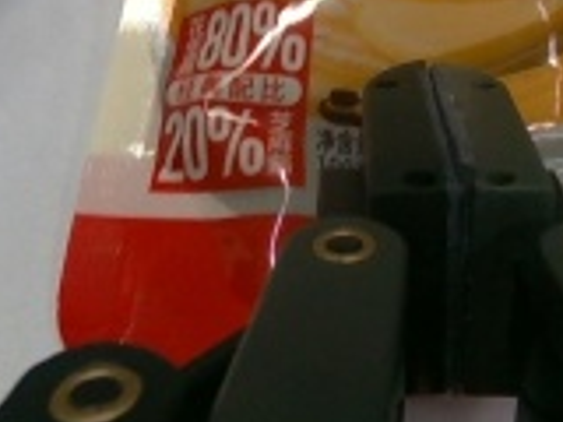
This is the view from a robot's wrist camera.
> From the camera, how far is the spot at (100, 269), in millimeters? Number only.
103
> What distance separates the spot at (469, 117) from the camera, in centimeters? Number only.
8.4
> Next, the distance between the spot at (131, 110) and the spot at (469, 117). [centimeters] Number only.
5.1
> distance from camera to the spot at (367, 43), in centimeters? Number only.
10.3
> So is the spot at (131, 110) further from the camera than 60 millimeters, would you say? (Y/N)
Y
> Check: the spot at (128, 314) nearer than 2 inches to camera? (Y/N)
N
